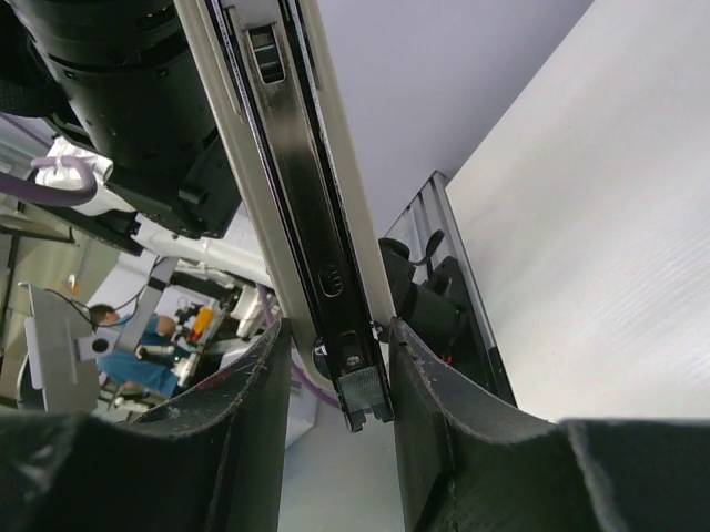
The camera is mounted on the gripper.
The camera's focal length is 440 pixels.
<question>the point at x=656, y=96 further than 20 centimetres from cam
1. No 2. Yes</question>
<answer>2</answer>
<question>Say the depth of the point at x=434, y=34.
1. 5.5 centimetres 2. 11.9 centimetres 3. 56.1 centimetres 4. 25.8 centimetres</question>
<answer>3</answer>
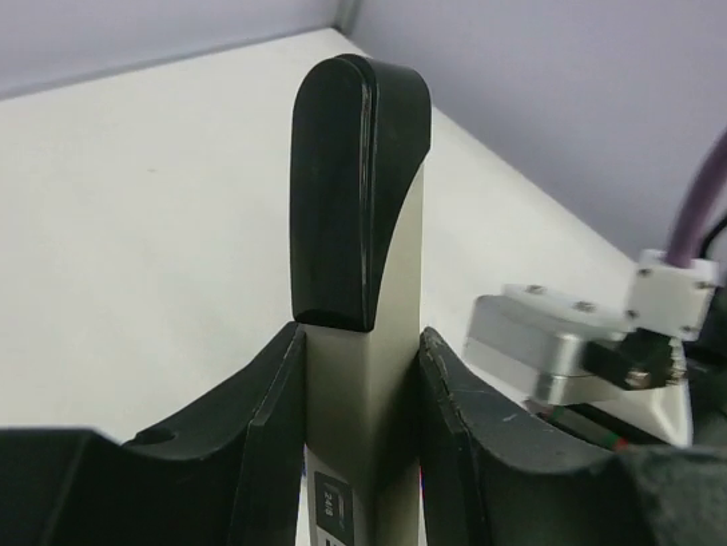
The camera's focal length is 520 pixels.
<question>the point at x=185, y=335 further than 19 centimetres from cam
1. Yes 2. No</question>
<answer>1</answer>
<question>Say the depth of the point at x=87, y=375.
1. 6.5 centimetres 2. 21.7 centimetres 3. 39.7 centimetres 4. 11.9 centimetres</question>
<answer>3</answer>
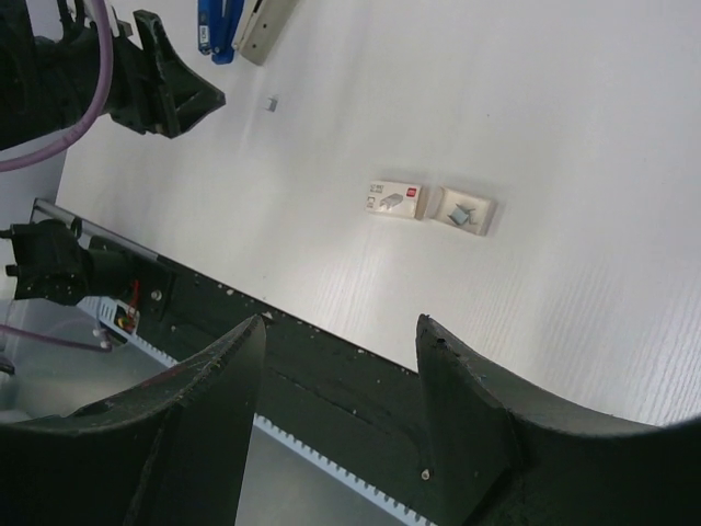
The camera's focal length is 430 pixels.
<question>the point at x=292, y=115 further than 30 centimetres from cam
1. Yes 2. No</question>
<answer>1</answer>
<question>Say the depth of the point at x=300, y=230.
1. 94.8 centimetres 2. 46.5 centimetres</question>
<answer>2</answer>
